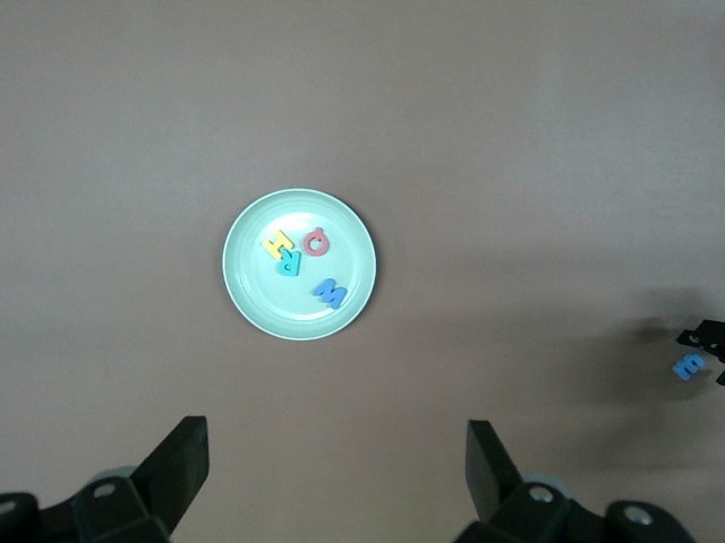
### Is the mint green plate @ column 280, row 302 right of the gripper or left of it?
left

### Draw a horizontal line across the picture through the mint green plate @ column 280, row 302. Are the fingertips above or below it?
below

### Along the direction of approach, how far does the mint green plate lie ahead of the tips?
17.1 in

